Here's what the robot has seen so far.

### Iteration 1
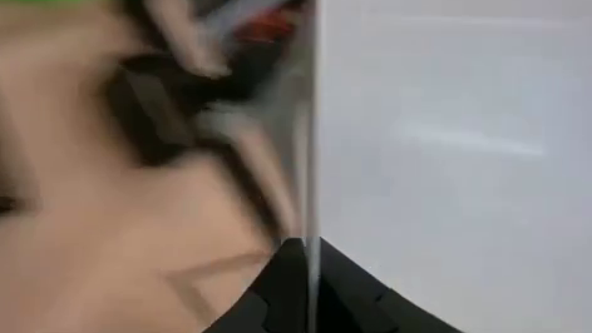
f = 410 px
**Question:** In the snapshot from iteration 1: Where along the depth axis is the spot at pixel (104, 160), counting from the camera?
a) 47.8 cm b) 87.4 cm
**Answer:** a

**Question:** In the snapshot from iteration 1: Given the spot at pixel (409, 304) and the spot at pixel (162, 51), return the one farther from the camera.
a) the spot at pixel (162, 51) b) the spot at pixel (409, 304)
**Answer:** a


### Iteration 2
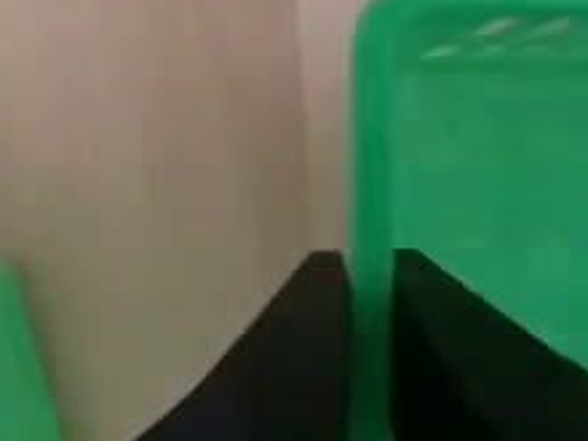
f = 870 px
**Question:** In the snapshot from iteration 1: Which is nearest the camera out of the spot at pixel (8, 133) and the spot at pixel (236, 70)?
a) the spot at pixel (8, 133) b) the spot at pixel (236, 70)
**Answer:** a


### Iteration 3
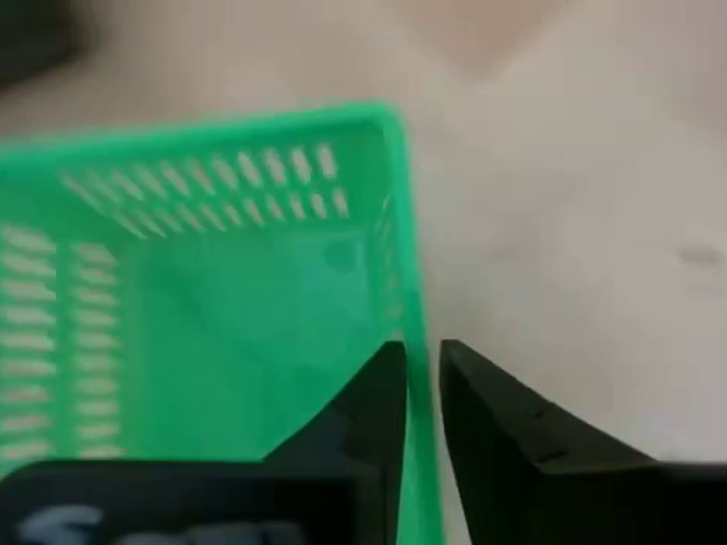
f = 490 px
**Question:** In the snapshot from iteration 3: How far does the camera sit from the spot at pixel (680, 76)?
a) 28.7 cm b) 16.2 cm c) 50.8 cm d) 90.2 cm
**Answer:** b

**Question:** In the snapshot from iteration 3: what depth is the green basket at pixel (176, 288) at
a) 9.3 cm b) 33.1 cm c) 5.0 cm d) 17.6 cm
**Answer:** d

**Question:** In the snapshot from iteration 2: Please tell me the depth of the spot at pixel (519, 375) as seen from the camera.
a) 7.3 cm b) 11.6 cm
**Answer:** a

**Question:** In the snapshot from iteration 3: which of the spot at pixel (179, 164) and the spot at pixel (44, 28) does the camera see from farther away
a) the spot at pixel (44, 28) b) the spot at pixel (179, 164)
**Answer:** a

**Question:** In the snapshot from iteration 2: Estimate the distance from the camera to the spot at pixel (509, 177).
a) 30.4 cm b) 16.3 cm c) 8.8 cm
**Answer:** b

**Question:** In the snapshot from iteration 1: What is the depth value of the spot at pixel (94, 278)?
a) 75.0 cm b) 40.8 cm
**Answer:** b

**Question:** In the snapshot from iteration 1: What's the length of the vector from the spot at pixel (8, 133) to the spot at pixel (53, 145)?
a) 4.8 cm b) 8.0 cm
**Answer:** a

